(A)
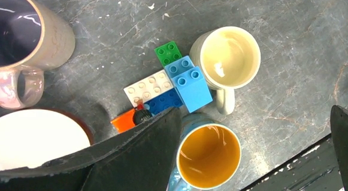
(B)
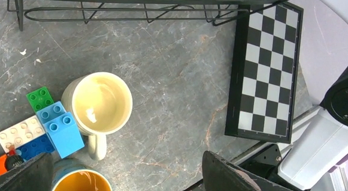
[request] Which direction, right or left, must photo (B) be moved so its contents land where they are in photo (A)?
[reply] right
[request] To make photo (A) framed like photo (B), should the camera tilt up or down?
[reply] up
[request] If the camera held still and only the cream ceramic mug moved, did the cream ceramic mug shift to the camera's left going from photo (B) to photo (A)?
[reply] no
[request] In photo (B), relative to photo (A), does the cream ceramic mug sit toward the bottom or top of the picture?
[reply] bottom
